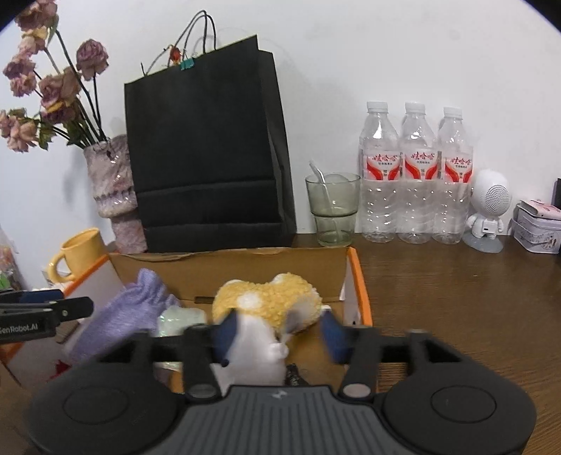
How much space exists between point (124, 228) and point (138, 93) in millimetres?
262

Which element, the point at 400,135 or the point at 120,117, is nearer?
the point at 400,135

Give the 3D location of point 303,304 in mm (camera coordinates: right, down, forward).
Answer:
(21, 69, 228)

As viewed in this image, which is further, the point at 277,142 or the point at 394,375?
the point at 277,142

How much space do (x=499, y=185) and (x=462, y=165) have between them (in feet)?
0.245

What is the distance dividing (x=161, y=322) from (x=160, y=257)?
12.6 centimetres

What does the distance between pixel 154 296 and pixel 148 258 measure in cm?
6.4

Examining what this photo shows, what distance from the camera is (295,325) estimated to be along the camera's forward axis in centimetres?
22.2

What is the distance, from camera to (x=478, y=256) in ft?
1.091

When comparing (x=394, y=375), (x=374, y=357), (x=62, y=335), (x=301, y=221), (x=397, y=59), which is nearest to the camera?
(x=374, y=357)

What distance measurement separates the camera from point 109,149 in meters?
0.387

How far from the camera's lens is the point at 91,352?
0.170 meters

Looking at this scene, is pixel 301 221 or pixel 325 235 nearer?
pixel 325 235

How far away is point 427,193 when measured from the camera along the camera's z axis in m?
0.362

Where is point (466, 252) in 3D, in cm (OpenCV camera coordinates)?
(30.4, 3.3, 35.0)

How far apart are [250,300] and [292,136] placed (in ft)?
1.009

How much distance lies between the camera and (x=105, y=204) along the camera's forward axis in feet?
1.374

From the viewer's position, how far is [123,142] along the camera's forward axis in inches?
15.88

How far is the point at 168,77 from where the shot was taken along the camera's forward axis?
32.8 centimetres

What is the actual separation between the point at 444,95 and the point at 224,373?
485 millimetres

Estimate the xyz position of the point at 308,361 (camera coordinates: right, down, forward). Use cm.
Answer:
(2.5, 12.0, 21.3)

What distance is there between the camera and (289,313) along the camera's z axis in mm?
219

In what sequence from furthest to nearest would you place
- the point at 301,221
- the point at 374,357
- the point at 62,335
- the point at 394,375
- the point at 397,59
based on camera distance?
the point at 301,221
the point at 397,59
the point at 62,335
the point at 394,375
the point at 374,357
